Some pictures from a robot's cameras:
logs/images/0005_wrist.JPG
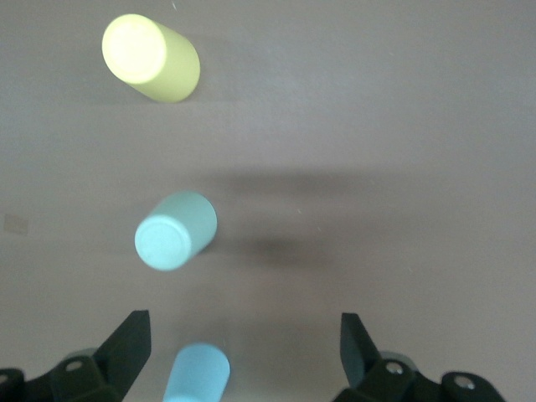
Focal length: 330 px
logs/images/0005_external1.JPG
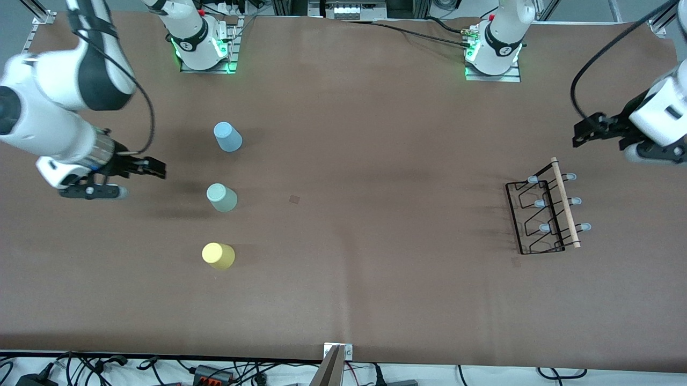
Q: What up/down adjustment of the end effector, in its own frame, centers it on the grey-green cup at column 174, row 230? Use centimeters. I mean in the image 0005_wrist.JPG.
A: up 1.8
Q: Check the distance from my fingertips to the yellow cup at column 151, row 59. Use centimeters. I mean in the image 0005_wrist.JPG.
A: 23.3
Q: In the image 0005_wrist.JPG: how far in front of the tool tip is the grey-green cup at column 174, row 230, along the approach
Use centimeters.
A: 13.8
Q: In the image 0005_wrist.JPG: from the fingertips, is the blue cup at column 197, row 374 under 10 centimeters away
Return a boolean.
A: false
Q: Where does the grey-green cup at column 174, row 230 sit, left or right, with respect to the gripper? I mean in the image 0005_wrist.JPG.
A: left
